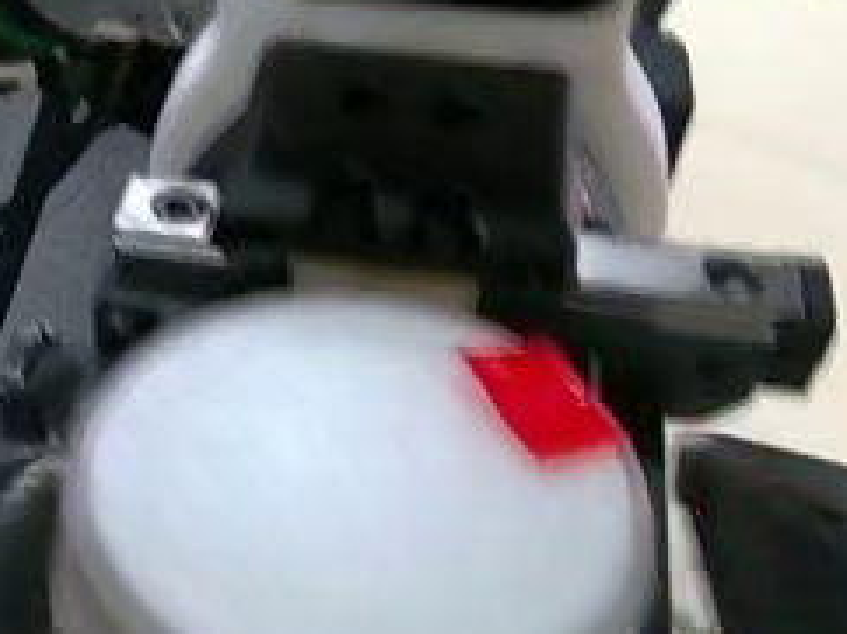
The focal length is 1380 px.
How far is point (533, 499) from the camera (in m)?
0.091
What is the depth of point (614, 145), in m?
0.148
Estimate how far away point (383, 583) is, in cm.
8.5
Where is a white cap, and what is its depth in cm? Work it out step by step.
Location: (344, 614)
Opposite edges: (57, 602), (645, 602)
Span in pixels = 645 − 57 = 588 px
True span ≈ 3.8 cm
Distance from the camera = focal length × true span / span in pixels = 1380 × 3.8 / 588 = 8.9 cm
